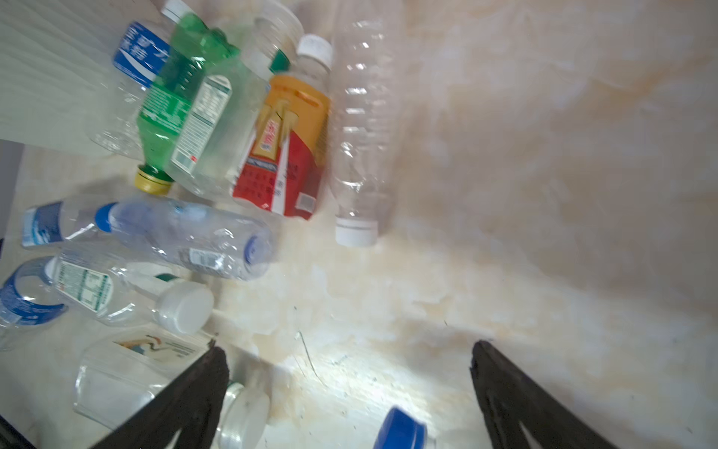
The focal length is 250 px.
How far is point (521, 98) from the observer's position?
179mm

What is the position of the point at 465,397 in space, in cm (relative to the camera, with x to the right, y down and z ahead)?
(8.0, 11.8, 17.0)

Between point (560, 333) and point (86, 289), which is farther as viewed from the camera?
point (86, 289)

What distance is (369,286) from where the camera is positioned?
0.201 metres

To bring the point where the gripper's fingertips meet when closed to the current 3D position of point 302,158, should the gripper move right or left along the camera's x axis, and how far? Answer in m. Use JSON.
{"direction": "left", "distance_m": 0.032}

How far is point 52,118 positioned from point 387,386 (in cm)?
40.3

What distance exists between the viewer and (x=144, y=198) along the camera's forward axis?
254 mm

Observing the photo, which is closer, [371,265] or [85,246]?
[371,265]

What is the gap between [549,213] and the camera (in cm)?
16.5

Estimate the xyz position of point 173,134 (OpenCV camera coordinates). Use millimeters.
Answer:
(-159, -66, 229)

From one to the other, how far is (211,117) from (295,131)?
0.076 metres

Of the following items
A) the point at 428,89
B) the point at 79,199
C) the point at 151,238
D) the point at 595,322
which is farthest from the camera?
the point at 79,199

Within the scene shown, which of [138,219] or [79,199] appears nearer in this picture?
[138,219]

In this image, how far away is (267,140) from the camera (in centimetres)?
17.8

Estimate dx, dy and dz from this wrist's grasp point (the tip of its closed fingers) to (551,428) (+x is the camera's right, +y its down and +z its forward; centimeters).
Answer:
(4.9, -0.3, -3.5)

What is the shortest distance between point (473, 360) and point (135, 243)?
29.1 centimetres

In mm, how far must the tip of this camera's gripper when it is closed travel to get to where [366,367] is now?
119

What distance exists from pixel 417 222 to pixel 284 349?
155 mm

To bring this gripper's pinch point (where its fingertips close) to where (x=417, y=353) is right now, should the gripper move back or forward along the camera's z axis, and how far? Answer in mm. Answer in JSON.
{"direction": "forward", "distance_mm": 89}

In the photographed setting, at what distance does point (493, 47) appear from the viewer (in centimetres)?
18.8

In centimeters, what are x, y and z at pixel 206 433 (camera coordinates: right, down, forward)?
(-4.6, 6.7, 8.1)

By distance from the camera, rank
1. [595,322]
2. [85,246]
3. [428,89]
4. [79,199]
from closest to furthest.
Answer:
[595,322], [428,89], [85,246], [79,199]

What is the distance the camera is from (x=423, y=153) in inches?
7.78

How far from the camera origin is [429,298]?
18.5 centimetres

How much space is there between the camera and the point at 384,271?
198mm

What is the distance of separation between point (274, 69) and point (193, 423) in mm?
226

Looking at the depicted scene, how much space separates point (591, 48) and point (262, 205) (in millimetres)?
244
